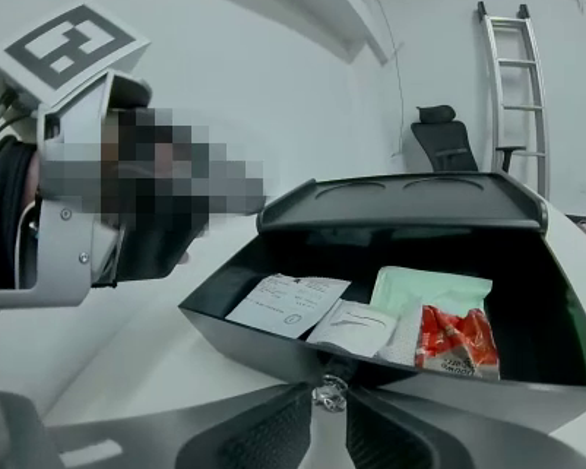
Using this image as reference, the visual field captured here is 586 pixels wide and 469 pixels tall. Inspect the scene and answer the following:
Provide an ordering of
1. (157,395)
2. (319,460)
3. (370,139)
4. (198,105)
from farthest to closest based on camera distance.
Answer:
(370,139) → (198,105) → (157,395) → (319,460)

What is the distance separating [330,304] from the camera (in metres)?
0.166

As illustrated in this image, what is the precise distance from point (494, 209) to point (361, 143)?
4.401 feet

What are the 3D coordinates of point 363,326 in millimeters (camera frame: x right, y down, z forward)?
(43, 58, 125)

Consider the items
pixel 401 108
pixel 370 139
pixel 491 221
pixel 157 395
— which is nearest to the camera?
pixel 491 221

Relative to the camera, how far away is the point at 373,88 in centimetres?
135.2

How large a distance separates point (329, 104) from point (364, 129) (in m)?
0.499

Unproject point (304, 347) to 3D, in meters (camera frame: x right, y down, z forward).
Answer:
(0.005, 0.058, 0.105)

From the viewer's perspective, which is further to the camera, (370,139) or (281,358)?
(370,139)

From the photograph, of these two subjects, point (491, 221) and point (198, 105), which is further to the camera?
point (198, 105)

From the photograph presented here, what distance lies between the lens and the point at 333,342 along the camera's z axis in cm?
12.0

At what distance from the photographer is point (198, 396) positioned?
0.147 m

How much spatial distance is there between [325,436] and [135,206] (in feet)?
0.571

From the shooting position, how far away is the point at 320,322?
0.148m

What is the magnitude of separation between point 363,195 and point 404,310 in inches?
5.23

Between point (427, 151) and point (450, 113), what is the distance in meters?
0.473

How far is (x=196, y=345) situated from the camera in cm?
20.1

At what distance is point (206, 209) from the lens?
0.145 m

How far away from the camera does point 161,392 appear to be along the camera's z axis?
15.8 cm

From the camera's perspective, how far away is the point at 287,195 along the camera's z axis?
0.262 metres

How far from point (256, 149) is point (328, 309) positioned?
48.4cm

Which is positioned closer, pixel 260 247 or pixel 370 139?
pixel 260 247

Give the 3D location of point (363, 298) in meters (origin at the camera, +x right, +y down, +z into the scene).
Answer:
(0.057, 0.053, 0.170)
